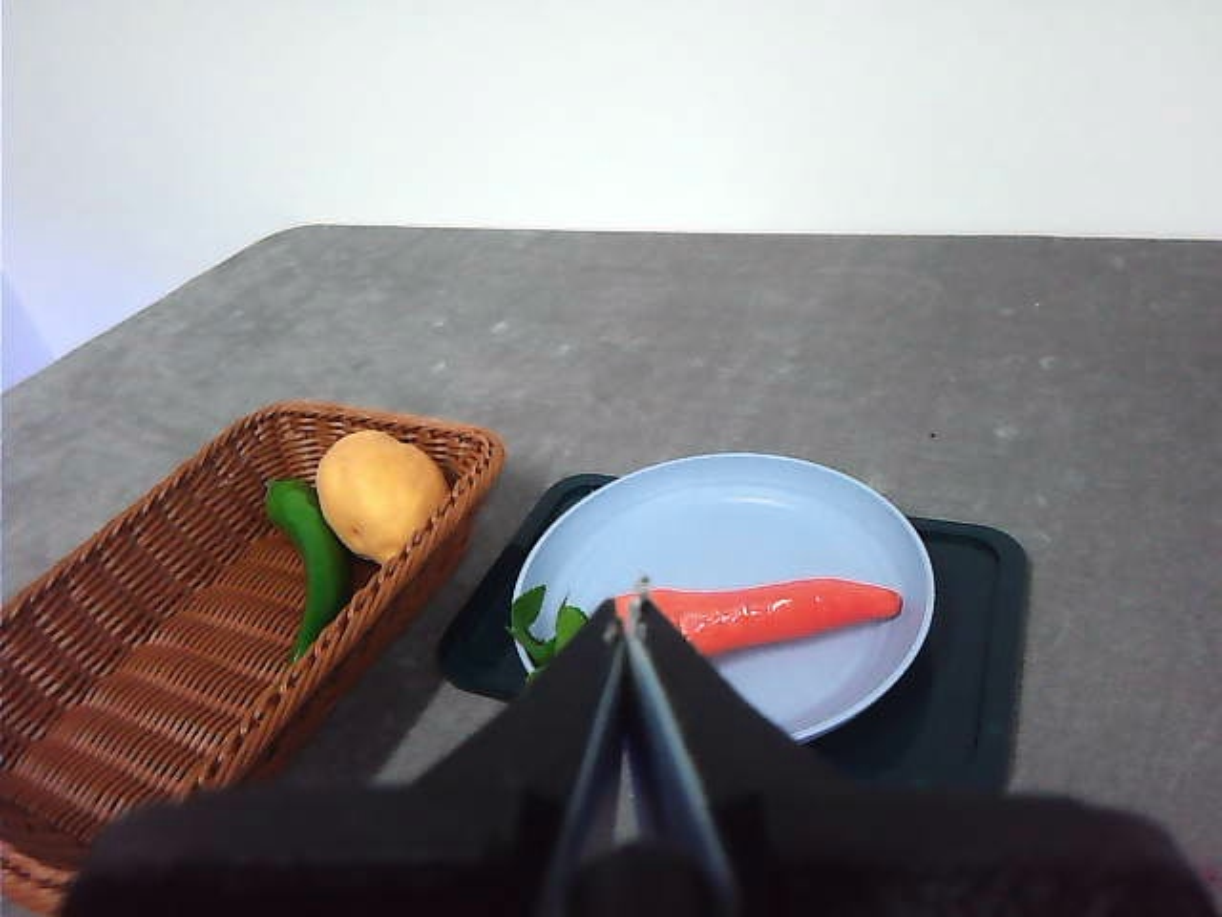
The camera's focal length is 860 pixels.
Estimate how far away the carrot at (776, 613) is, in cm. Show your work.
True size: about 2.6 cm
Opposite edges: (775, 585), (778, 642)
Size in pixels = sqrt((778 - 775)^2 + (642 - 585)^2) = 57 px
Depth = focal length * true size / size in pixels = 860 * 2.6 / 57 = 39.2 cm
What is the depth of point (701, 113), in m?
0.76
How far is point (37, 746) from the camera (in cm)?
42.2
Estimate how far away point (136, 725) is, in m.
0.42
